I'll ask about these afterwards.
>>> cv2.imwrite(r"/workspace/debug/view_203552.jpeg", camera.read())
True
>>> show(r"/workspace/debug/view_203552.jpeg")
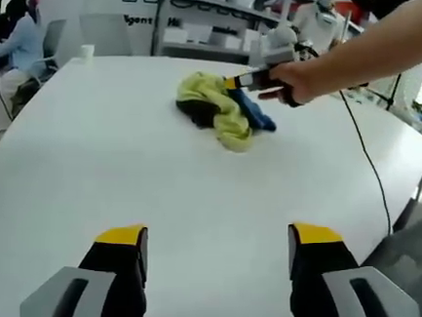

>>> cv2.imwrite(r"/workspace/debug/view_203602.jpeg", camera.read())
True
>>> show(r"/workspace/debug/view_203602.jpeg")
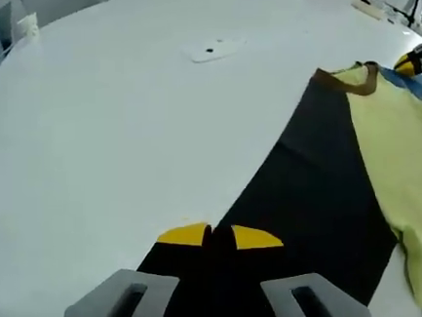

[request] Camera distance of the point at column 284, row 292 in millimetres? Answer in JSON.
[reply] {"estimate_mm": 52}
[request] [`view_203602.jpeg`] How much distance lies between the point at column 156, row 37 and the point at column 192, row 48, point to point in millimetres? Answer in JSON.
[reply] {"estimate_mm": 79}
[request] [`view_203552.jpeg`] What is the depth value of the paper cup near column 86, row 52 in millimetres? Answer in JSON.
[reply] {"estimate_mm": 712}
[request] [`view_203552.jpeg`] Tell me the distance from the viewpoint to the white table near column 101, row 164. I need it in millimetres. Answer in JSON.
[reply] {"estimate_mm": 310}
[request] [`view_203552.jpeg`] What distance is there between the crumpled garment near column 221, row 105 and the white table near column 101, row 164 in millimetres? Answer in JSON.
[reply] {"estimate_mm": 269}
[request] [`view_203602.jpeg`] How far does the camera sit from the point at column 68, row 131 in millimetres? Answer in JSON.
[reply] {"estimate_mm": 177}
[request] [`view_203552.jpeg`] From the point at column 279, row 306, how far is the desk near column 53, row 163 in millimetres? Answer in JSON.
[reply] {"estimate_mm": 387}
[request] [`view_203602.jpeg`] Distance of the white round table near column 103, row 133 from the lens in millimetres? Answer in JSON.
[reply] {"estimate_mm": 176}
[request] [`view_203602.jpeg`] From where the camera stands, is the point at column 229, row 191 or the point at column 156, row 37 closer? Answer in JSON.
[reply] {"estimate": "point at column 229, row 191"}
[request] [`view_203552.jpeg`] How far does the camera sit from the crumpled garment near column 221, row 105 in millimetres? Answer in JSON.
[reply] {"estimate_mm": 432}
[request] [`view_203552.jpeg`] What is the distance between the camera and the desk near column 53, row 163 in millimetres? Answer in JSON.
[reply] {"estimate_mm": 280}
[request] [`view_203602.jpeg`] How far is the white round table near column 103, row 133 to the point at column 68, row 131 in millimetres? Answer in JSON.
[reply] {"estimate_mm": 45}
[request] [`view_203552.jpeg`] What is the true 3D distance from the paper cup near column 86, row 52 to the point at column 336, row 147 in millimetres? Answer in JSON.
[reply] {"estimate_mm": 1048}
